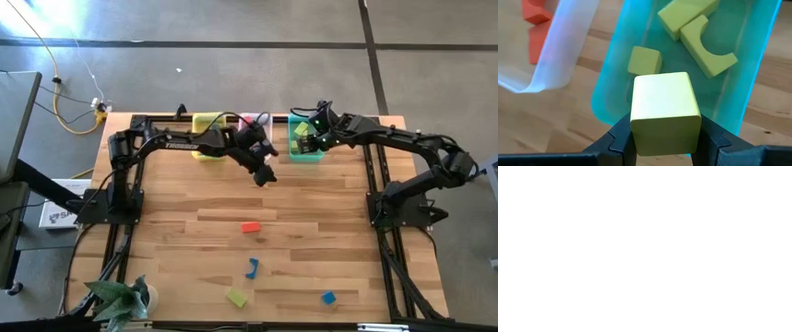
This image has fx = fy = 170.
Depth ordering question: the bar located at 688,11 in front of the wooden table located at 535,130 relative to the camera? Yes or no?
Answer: yes
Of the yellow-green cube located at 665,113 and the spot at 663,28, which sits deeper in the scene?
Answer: the spot at 663,28
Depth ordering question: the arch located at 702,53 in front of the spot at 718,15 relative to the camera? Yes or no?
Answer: yes
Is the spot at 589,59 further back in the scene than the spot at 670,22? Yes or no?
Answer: yes
